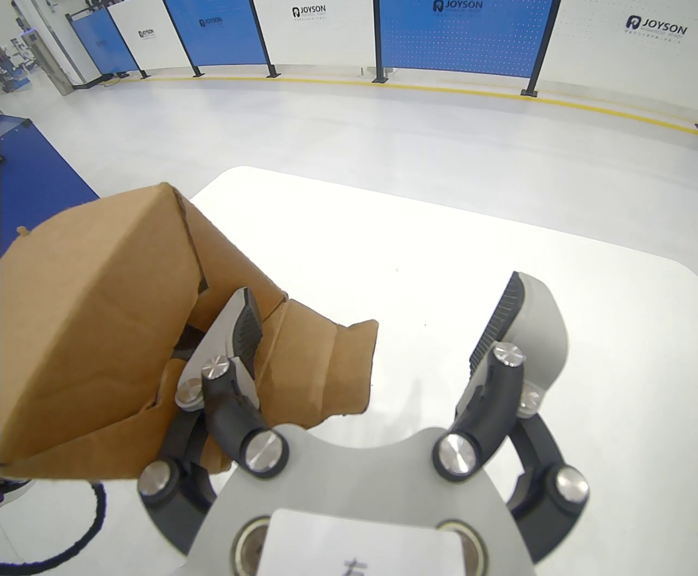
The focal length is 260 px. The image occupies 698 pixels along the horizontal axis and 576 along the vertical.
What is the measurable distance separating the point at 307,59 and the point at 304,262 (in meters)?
3.372

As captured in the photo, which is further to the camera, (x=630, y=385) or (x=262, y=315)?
(x=630, y=385)

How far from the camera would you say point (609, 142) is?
5.607 feet

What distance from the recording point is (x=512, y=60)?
2.037m

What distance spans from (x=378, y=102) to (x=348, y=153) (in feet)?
2.962

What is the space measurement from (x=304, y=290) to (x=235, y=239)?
7.87 inches

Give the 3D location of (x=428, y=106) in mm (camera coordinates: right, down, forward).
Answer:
(622, -1479, 2227)

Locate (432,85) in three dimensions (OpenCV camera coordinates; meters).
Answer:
(0.734, -1.874, 2.503)

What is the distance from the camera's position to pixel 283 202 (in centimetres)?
56.7

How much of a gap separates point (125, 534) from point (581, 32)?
3098mm

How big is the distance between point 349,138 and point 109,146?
2.495m

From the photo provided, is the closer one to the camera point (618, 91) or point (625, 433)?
point (625, 433)

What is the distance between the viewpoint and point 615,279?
0.392 m

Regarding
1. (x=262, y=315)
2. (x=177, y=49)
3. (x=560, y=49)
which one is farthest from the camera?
(x=177, y=49)

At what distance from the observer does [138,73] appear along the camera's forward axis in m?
3.903

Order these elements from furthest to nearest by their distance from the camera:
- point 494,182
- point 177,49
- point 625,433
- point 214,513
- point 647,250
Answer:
1. point 177,49
2. point 494,182
3. point 647,250
4. point 625,433
5. point 214,513

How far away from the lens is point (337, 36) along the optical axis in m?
2.485

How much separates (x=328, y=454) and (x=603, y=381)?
0.406m

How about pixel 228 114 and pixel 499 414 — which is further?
pixel 228 114

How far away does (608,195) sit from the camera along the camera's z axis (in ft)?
4.653

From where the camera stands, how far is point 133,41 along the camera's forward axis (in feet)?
11.125

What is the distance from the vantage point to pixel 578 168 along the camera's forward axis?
1573 mm

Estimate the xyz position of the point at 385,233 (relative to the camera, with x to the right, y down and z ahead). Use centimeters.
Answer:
(5.6, -8.4, 48.8)
